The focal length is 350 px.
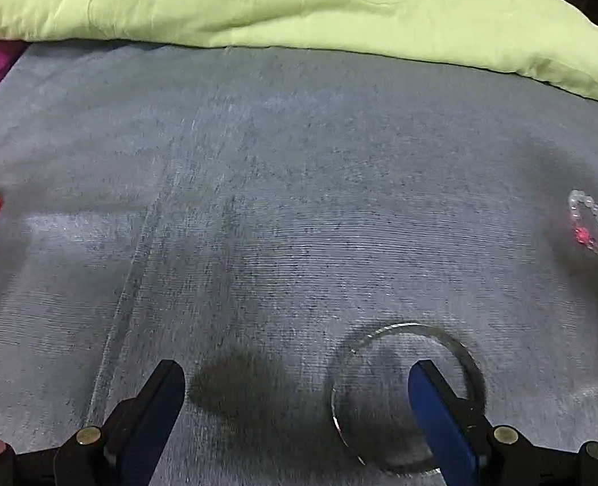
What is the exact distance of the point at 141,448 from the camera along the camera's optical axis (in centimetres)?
7.1

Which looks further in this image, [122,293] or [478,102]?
[478,102]

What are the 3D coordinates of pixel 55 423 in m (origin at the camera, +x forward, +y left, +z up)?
(0.110, 0.107, -0.076)

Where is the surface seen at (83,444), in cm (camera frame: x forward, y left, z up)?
(6.0, 5.1, -4.6)

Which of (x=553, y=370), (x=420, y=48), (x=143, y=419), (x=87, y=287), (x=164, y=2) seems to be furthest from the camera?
(x=420, y=48)

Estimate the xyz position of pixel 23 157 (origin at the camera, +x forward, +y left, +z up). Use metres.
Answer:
(0.211, 0.219, 0.075)

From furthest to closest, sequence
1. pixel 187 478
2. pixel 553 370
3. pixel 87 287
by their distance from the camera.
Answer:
pixel 87 287, pixel 553 370, pixel 187 478

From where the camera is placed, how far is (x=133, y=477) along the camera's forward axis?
62 mm

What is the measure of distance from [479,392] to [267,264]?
4.31 inches

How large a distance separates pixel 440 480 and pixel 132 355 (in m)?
0.136

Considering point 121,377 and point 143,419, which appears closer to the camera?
point 143,419

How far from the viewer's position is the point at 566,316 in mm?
141

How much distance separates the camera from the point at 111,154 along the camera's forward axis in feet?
0.673

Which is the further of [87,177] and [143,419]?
[87,177]

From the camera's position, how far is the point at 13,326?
13.4 centimetres

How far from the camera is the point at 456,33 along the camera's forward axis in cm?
28.1

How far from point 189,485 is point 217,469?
13 millimetres

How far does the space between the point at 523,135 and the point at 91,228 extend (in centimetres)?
31.0

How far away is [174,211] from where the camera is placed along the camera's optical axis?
0.578 feet

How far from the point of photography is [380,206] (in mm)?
177

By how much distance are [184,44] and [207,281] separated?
0.269 m

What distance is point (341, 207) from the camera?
0.177 meters

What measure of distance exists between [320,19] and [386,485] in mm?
349
